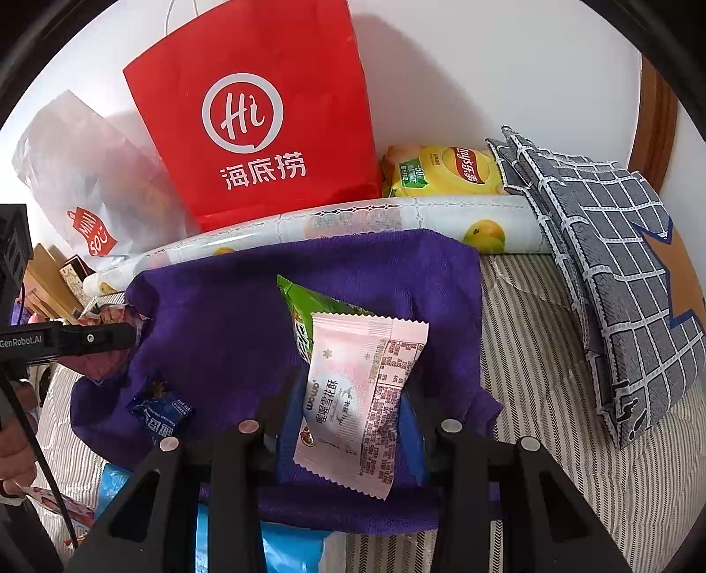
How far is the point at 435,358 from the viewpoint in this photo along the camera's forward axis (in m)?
0.156

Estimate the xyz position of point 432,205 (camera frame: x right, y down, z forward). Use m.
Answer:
(0.073, -0.088, 0.219)

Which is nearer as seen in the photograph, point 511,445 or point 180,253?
point 511,445

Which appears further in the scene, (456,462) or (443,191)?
(443,191)

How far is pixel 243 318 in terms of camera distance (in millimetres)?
229

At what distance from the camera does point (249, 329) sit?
220 millimetres

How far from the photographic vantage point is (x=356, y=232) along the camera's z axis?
0.226 meters

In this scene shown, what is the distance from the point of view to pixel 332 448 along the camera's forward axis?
0.343 feet

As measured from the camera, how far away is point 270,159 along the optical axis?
0.738 ft

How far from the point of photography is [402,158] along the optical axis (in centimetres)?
27.5

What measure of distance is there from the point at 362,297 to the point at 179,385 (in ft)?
0.570

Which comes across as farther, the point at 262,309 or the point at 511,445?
the point at 262,309

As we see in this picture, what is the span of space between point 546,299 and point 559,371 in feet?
0.237

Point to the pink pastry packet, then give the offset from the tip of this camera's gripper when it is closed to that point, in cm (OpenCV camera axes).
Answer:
(353, 397), offset (0.1, 0.0, -2.3)

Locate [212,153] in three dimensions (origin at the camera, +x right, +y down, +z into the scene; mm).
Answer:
(-139, -156, 219)

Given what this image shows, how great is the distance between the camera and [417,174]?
0.261 meters

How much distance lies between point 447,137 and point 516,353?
281 millimetres

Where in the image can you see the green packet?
(309, 309)

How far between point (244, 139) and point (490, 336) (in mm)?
276
